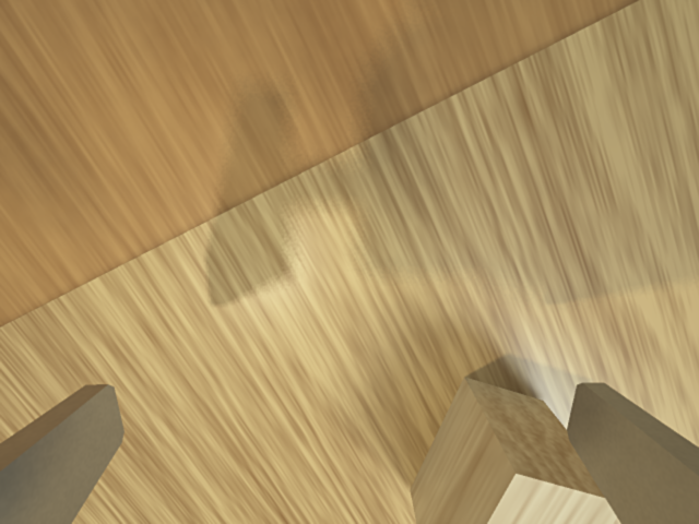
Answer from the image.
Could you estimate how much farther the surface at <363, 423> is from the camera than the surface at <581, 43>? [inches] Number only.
1.3
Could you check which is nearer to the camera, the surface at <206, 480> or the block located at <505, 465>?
block located at <505, 465>
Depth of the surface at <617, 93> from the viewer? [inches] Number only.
4.2
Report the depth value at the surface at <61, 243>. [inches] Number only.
4.7
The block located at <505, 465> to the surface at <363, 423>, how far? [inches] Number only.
2.1
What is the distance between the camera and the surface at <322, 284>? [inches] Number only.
4.8
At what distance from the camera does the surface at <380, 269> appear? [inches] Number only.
4.8
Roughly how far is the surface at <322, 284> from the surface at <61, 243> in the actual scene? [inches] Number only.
3.3
